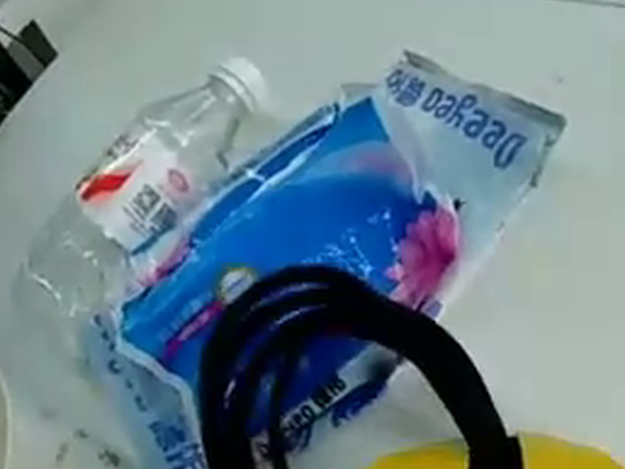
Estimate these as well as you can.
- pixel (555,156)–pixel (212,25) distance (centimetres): 33.2
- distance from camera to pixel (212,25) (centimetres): 42.1
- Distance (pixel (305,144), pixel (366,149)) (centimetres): 2.6
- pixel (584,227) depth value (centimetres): 17.5
